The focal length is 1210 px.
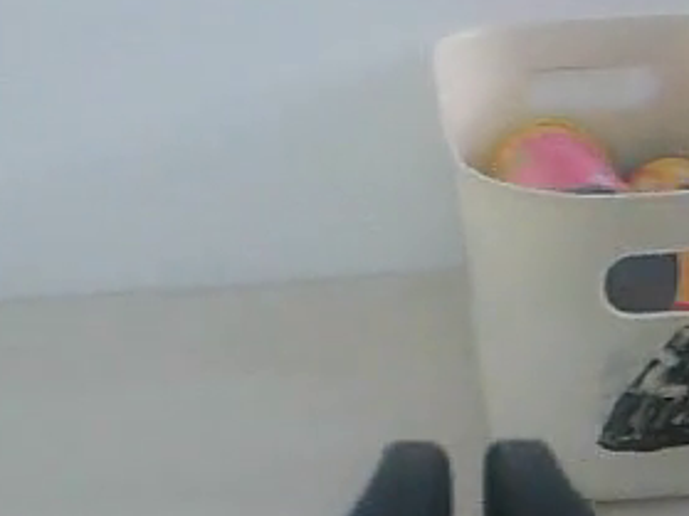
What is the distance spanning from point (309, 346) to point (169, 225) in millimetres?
120

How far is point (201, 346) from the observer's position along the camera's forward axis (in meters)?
0.65

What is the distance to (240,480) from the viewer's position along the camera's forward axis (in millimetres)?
539

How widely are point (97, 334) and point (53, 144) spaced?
10.6 centimetres

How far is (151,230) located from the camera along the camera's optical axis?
703mm

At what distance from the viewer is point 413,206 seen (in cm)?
69.5

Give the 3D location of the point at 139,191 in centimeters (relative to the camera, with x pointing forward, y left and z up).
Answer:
(69.2, 11.3, 3.7)

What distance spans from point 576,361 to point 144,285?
32.9 cm

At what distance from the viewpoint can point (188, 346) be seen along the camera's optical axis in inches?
25.65

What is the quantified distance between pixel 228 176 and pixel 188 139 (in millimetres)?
30

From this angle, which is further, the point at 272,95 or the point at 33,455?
the point at 272,95

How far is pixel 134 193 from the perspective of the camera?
2.274 feet

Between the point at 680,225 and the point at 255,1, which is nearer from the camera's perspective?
the point at 680,225

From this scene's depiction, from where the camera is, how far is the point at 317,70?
661mm

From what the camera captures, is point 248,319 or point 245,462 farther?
point 248,319

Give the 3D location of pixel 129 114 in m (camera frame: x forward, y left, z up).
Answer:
(0.673, 0.115, 0.077)

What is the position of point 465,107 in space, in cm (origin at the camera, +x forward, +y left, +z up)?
(63.9, -6.4, 8.0)

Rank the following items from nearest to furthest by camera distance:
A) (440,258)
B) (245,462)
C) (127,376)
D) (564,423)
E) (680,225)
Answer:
(680,225), (564,423), (245,462), (127,376), (440,258)

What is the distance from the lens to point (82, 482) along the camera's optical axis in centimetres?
54.8

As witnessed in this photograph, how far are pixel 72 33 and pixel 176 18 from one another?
0.05 metres

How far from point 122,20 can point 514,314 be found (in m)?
0.30

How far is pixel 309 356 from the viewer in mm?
633

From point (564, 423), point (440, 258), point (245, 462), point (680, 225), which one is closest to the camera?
point (680, 225)
